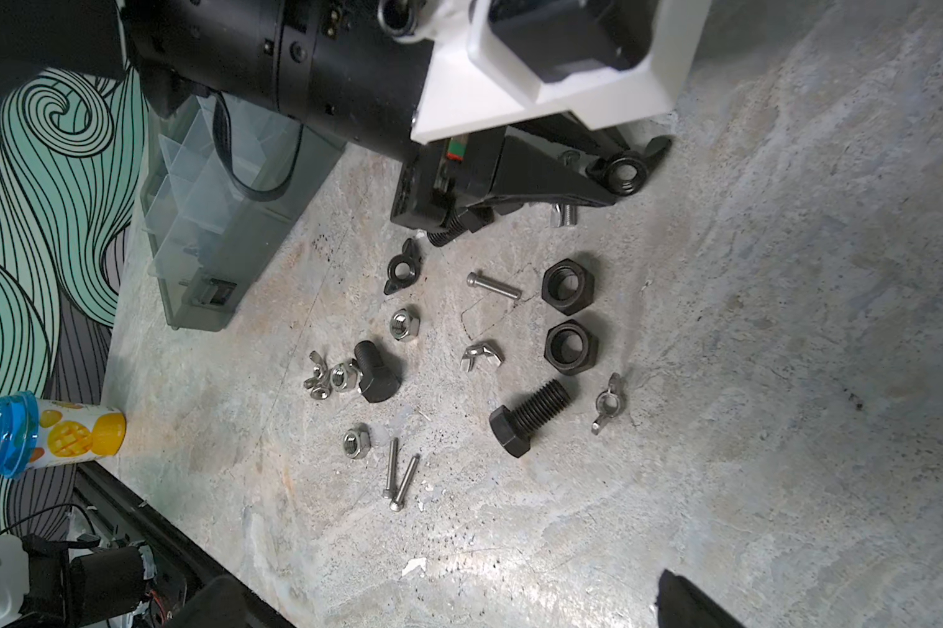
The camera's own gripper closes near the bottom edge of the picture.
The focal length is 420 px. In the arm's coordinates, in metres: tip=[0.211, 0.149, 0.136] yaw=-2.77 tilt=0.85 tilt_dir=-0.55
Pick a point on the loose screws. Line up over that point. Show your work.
Loose screws: pixel (392, 476)
Going straight down, the gripper lands at: (595, 519)
Offset right in the picture ≈ -0.129 m
Offset up in the picture ≈ 0.014 m
Picture right, in the arm's axes = (cos(yaw), sin(yaw)) = (cos(-2.77), sin(-2.77)) = (-0.932, -0.363)
Picture up, in the arm's axes = (-sin(yaw), cos(yaw)) = (0.363, -0.932)
Move = offset right × picture right + offset up × picture up = -0.129 × (-0.932, -0.363) + 0.014 × (0.363, -0.932) = (0.125, 0.034) m
Target = tip + move = (0.211, 0.149) + (0.125, 0.034) = (0.336, 0.183) m
Distance to move = √(0.125² + 0.034²) = 0.130 m
Lined up already (within 0.02 m)? 0.130 ≥ 0.02, so no
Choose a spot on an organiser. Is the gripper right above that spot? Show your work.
Organiser: pixel (219, 253)
Going straight down, the gripper lands at: (595, 519)
Offset right in the picture ≈ -0.300 m
Offset up in the picture ≈ 0.188 m
Picture right, in the arm's axes = (cos(yaw), sin(yaw)) = (cos(-2.77), sin(-2.77)) = (-0.932, -0.363)
Picture up, in the arm's axes = (-sin(yaw), cos(yaw)) = (0.363, -0.932)
Move = offset right × picture right + offset up × picture up = -0.300 × (-0.932, -0.363) + 0.188 × (0.363, -0.932) = (0.348, -0.066) m
Target = tip + move = (0.211, 0.149) + (0.348, -0.066) = (0.559, 0.083) m
Distance to move = √(0.348² + (-0.066)²) = 0.354 m
Lined up (within 0.02 m)? 0.354 ≥ 0.02, so no
